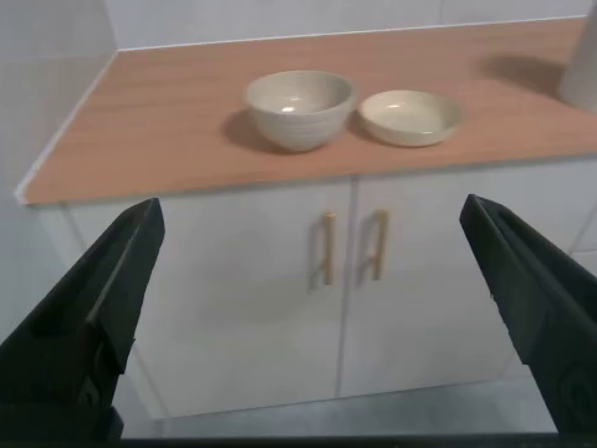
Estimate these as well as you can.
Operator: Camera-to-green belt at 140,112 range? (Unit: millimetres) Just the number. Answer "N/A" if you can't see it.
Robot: N/A
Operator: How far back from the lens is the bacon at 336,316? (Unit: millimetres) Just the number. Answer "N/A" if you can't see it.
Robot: N/A
Operator: Depth check: which is nearer the camera, the spot at pixel 478,309 or the spot at pixel 452,250?
Robot: spot at pixel 452,250
Operator: The spot at pixel 83,187 from the spot at pixel 381,196, distance? (Unit: millimetres) Just the number.
Robot: 356
